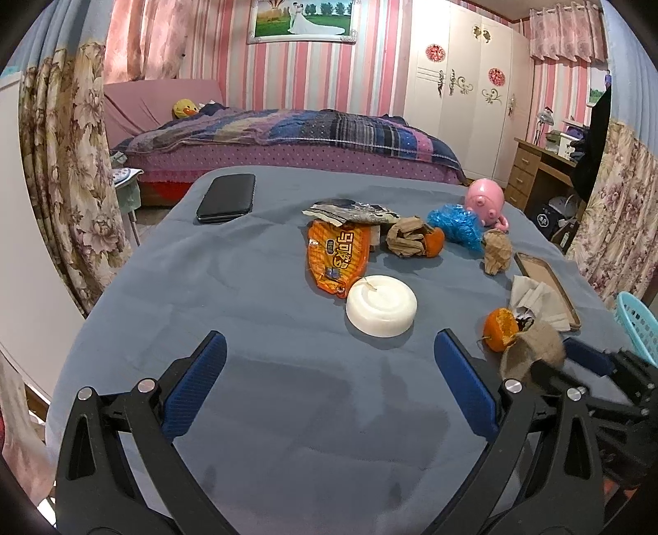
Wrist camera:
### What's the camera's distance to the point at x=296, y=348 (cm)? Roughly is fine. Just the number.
18

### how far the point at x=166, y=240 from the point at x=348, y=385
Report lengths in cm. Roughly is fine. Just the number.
27

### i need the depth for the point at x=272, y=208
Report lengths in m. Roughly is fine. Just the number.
0.33

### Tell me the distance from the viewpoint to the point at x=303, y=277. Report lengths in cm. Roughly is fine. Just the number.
24

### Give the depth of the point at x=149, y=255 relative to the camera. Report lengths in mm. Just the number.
245

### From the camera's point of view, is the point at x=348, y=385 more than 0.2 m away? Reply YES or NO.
NO

